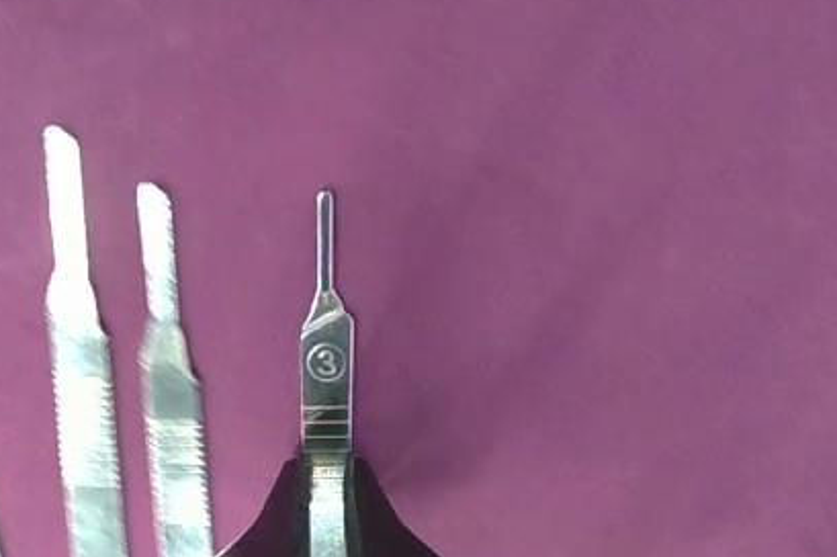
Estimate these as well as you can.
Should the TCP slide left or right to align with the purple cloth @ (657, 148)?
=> Right
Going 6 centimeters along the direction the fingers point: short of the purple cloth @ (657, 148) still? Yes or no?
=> No
